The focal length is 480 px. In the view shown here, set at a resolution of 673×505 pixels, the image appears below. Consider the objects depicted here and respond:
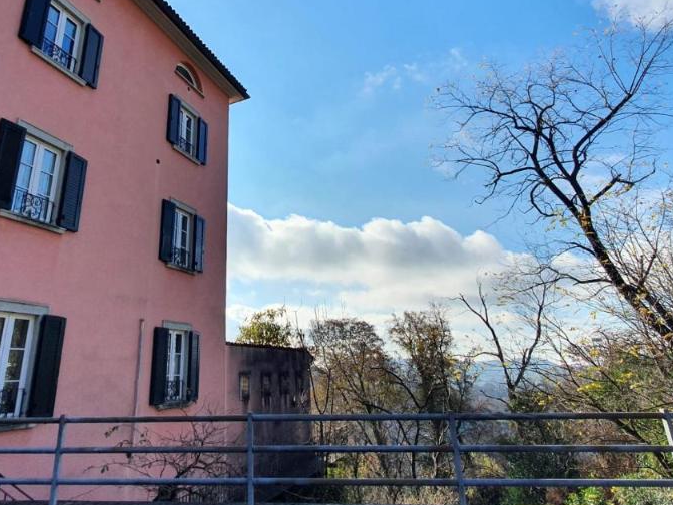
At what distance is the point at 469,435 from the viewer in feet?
58.7

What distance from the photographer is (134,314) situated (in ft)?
31.4

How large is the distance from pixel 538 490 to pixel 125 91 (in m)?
18.2

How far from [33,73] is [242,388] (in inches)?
422

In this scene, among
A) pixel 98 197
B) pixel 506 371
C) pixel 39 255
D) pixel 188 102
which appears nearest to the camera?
pixel 39 255

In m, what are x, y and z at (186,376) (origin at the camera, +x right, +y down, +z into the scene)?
(-3.57, 2.78, 11.20)

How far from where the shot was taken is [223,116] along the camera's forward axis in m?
14.7

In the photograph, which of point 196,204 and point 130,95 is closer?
point 130,95

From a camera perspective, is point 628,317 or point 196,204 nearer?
point 628,317

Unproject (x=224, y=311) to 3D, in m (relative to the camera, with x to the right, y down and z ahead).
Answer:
(-3.19, 1.52, 13.22)

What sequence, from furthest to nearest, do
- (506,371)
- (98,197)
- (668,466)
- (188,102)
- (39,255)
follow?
(506,371) → (188,102) → (668,466) → (98,197) → (39,255)

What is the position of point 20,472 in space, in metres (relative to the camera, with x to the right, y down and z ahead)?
(-4.65, 3.16, 6.92)

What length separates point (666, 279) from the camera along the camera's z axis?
8.55 m

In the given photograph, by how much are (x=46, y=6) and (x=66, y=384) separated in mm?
6700

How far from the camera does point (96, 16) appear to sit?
356 inches

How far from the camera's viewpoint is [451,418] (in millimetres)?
3995

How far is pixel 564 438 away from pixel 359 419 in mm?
15900

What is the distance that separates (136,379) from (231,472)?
346cm

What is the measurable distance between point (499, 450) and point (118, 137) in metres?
8.89

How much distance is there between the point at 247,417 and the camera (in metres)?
3.68

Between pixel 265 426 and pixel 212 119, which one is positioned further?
pixel 265 426

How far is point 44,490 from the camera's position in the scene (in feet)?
24.7

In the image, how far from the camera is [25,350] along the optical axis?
7.17 metres
